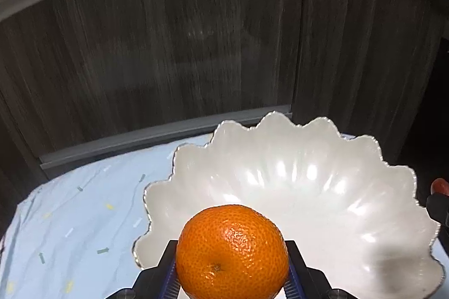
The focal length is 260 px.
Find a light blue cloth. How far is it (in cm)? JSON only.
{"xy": [65, 223], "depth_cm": 28.1}
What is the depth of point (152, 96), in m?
0.45
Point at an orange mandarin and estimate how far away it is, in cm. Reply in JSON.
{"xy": [232, 259], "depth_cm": 8.7}
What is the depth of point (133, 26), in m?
0.34
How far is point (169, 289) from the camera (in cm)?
8.6
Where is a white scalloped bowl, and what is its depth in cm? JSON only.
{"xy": [318, 181], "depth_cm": 30.0}
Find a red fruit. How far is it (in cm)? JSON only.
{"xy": [441, 186], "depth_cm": 13.7}
